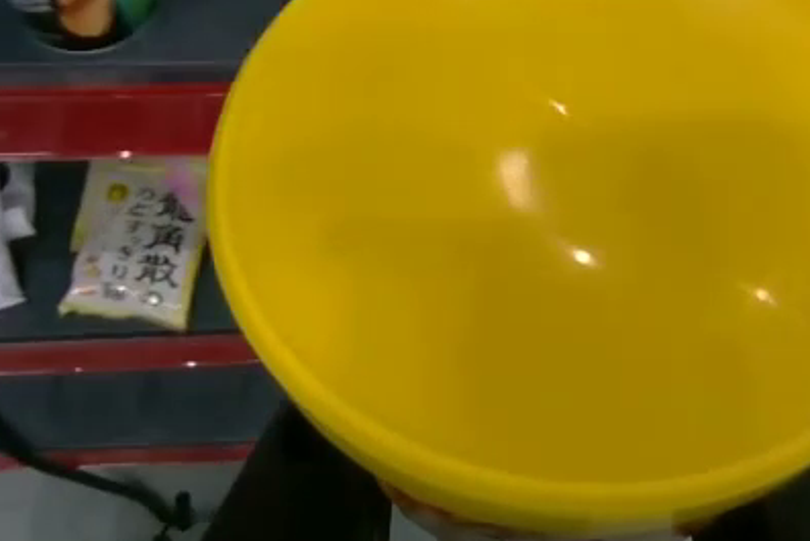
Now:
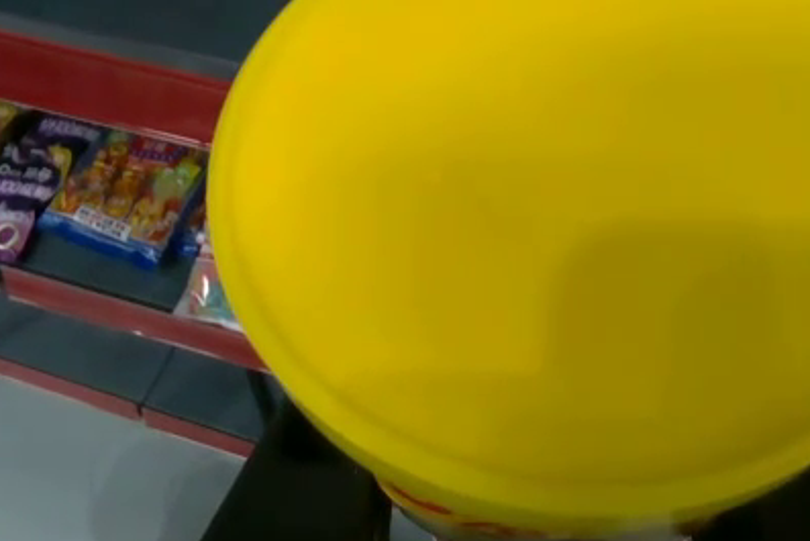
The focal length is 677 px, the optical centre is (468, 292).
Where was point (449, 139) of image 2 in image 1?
out of view
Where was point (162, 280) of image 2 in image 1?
out of view
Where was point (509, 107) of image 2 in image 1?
out of view
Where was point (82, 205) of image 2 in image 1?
out of view
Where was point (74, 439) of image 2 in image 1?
out of view
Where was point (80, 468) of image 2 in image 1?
out of view
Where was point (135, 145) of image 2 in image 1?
out of view
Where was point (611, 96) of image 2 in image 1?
out of view
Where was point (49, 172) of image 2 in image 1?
out of view
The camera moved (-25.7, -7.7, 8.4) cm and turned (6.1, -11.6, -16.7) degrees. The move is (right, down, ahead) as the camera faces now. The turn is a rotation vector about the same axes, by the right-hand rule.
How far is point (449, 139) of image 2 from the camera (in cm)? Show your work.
Match in image 1: out of view, so can't triangulate
Depth by eye ~ 7.4 cm
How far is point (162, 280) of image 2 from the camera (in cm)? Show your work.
Match in image 1: out of view, so can't triangulate
Depth by eye ~ 76.3 cm
